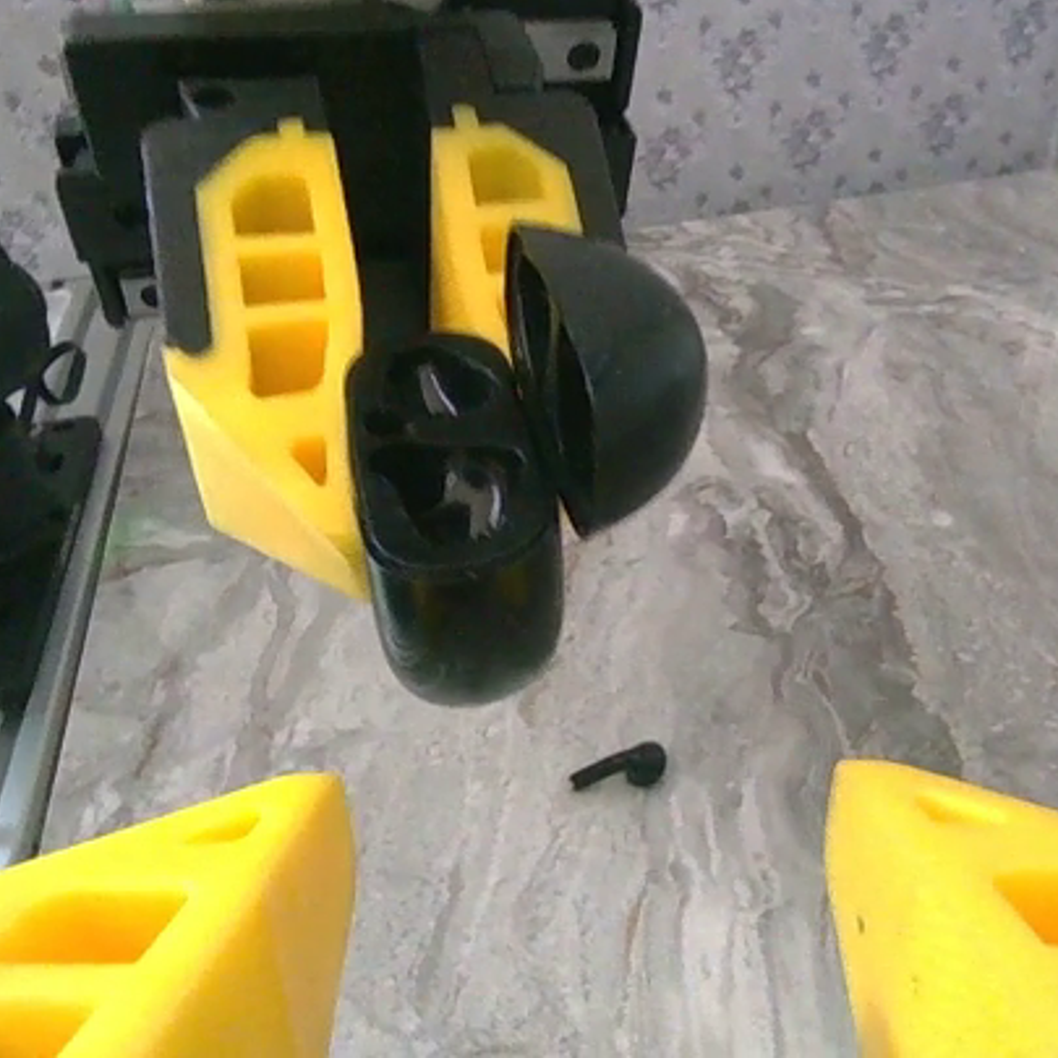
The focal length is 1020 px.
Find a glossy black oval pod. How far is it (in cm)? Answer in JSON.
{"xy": [455, 497], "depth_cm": 11.1}
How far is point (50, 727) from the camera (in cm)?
37.9
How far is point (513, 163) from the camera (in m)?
0.151
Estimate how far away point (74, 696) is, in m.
0.389
